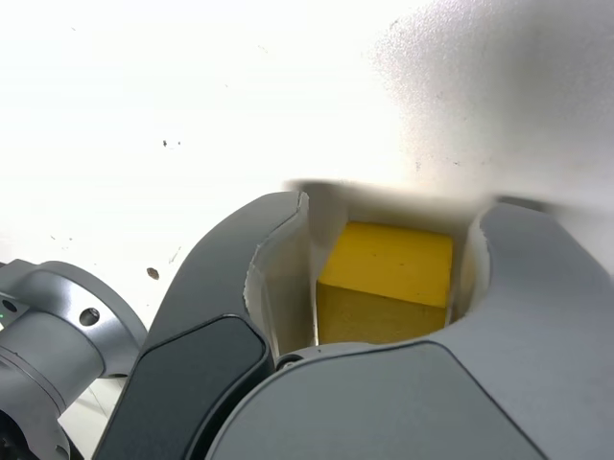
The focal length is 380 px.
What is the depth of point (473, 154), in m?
0.119
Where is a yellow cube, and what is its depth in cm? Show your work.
Position in the image: (385, 278)
Edge pixels: (318, 281), (448, 290)
Apparent span = √((448 - 318)² + (290 - 281)²) = 130 px
Actual span ≈ 3.9 cm
Depth = focal length · actual span / apparent span = 380 · 3.9 / 130 = 11.4 cm
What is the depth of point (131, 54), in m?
0.145
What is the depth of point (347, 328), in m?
0.119
